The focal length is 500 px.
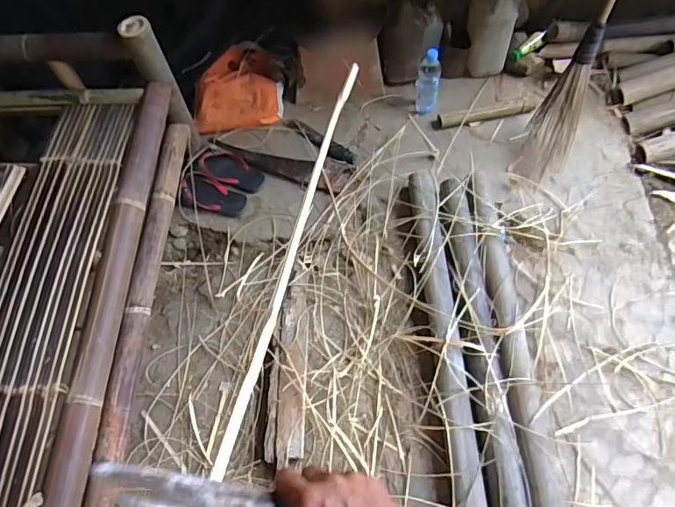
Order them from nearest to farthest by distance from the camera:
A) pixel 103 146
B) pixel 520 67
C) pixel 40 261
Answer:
1. pixel 40 261
2. pixel 103 146
3. pixel 520 67

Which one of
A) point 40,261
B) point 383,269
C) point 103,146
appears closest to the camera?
point 40,261

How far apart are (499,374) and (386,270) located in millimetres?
397

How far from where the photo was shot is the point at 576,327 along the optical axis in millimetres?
1293

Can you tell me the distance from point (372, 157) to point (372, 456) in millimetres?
817

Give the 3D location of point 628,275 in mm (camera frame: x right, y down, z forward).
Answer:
(777, 60, 1335)

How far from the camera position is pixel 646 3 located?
1.535m

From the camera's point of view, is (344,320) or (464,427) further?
(344,320)

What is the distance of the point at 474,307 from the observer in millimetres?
1239

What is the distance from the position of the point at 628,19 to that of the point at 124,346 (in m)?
1.766

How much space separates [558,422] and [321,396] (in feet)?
1.879

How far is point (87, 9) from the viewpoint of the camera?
1.334 meters

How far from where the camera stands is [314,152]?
1.517m

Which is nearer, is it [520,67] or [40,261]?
[40,261]

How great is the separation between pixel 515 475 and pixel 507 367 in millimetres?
232

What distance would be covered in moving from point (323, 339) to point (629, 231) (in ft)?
2.936

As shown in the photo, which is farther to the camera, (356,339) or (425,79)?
(425,79)

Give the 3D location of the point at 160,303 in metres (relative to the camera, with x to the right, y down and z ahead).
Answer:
(-0.493, 0.141, 1.399)

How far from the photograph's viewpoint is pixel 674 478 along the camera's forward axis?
3.693 ft

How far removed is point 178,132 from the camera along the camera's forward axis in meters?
1.375

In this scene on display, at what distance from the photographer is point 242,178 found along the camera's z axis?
1.480 m

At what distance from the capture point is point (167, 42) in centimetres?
142.0

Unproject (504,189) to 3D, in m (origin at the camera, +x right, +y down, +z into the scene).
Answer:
(0.477, -0.181, 1.429)
